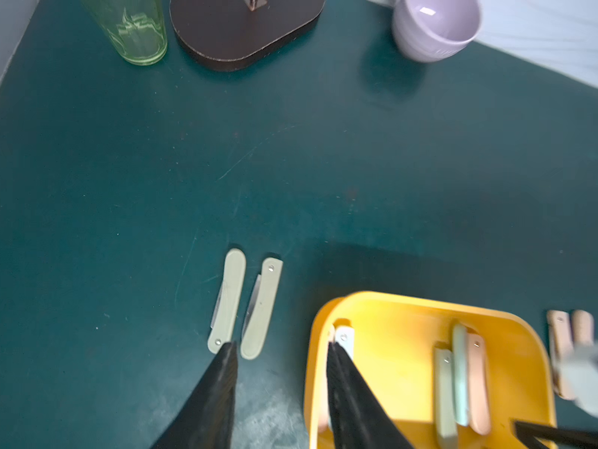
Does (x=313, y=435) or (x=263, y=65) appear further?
(x=263, y=65)

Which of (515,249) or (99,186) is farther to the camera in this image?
(515,249)

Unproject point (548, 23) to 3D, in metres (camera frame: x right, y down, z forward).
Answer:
(0.371, -0.281, 0.390)

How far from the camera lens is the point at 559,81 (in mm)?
445

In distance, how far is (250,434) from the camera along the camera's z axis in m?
0.250

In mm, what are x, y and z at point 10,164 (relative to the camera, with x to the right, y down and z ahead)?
(-295, -58, 237)

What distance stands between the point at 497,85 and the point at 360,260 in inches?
14.07

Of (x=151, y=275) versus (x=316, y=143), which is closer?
(x=151, y=275)

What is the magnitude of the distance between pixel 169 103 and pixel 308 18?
210 mm

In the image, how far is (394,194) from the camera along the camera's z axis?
13.12 inches

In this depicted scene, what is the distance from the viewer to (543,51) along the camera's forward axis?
424mm

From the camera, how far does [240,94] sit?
1.007 ft

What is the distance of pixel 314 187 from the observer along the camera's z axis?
309 mm

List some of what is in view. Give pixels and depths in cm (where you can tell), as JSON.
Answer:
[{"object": "box", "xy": [394, 338], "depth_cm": 29.8}, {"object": "green glass", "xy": [131, 27]}]

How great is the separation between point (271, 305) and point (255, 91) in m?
0.243

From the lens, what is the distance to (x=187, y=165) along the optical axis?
0.911 ft

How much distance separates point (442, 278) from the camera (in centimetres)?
32.9

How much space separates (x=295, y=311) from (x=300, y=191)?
0.428ft
